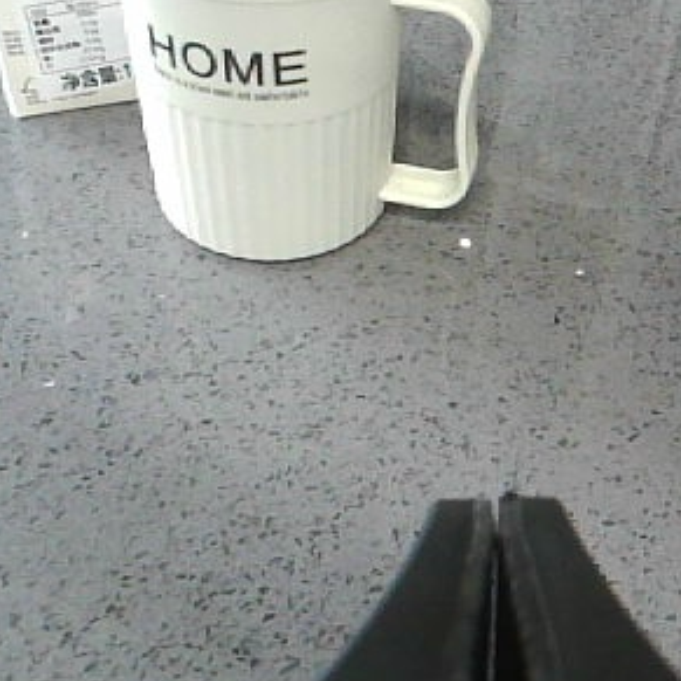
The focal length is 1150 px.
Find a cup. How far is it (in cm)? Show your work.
Location: (260, 33)
Opposite edges: (137, 82), (487, 17)
Size in pixels = √((487 − 137)² + (82 − 17)²) = 356 px
True size ≈ 10.2 cm
Depth = focal length × true size ÷ size in pixels = 1150 × 10.2 ÷ 356 = 32.9 cm
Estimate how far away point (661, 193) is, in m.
0.404
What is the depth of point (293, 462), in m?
0.307
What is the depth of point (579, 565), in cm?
9.6
